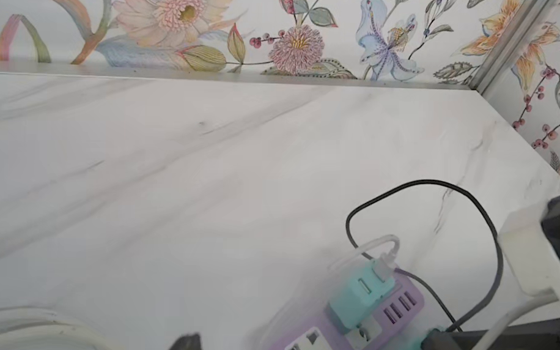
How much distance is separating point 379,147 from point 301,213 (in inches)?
7.24

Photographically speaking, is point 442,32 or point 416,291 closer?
point 416,291

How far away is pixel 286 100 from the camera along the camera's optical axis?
1.850 ft

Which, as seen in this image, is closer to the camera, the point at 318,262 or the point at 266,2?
the point at 318,262

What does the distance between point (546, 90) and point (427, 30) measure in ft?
0.911

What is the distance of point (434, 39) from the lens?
71.4 cm

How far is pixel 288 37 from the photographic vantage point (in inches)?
23.33

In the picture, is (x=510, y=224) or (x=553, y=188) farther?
(x=553, y=188)

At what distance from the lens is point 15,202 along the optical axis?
0.351 m

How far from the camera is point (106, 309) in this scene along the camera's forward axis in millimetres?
321

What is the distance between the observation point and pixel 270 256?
39.2 centimetres

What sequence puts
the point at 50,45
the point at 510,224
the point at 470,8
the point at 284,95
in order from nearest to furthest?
1. the point at 510,224
2. the point at 50,45
3. the point at 284,95
4. the point at 470,8

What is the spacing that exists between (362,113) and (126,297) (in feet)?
1.314

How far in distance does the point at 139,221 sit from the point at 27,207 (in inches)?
3.32

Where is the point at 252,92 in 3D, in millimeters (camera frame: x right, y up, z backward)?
(-35, 107, -555)

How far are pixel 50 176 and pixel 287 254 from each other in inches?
8.55

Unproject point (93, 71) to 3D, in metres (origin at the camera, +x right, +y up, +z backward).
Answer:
(-0.213, 0.115, -0.488)

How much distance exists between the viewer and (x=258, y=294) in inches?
14.29

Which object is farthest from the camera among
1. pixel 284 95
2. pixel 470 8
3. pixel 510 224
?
pixel 470 8

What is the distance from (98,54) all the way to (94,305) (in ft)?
1.009

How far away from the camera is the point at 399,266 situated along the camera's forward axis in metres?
0.432

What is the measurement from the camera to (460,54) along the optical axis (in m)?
0.774

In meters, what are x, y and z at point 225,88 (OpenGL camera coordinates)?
(-0.069, 0.109, -0.541)
